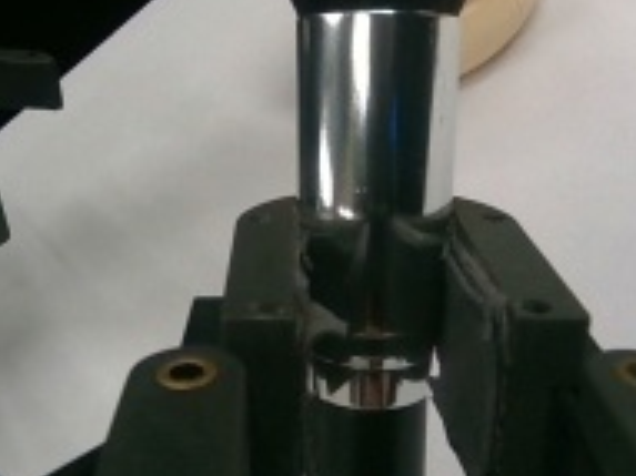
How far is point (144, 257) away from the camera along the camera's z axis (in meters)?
0.342

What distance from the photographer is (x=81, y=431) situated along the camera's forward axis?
0.948 ft

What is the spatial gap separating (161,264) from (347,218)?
0.851ft

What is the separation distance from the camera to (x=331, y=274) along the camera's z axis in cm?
8.7

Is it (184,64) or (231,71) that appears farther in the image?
(184,64)

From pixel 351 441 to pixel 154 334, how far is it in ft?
0.759

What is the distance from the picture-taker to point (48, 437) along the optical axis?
11.64 inches

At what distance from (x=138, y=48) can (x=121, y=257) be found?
0.653 ft

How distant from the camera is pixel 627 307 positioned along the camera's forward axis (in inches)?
8.56

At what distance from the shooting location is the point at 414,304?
87 millimetres

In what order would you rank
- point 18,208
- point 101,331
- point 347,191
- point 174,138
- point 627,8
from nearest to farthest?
point 347,191 < point 627,8 < point 101,331 < point 174,138 < point 18,208

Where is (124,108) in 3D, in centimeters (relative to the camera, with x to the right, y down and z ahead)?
(-12.0, -8.0, 44.4)

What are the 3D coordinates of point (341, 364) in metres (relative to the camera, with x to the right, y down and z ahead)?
(0.003, 0.015, 0.089)

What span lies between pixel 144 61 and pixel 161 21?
0.043 metres

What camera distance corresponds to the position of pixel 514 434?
7.4cm

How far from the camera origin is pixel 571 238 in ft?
0.793

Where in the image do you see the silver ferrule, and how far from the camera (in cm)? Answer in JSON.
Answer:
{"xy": [374, 114], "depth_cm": 8.5}

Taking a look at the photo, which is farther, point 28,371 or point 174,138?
point 174,138
